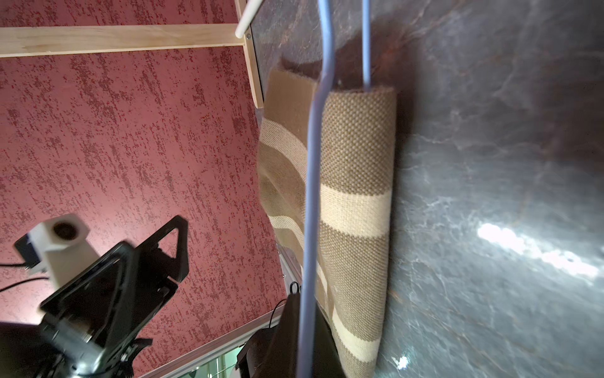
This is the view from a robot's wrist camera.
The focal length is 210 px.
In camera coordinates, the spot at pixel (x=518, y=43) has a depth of 8 cm.
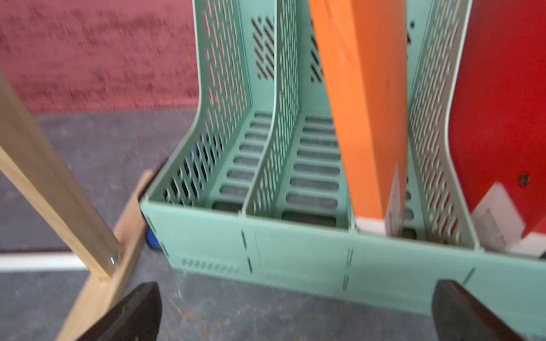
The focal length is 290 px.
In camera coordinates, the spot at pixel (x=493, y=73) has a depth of 22 cm.
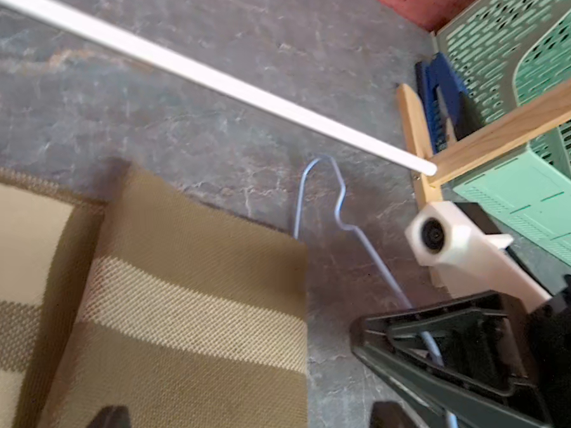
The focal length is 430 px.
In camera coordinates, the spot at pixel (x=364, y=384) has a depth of 33 cm.
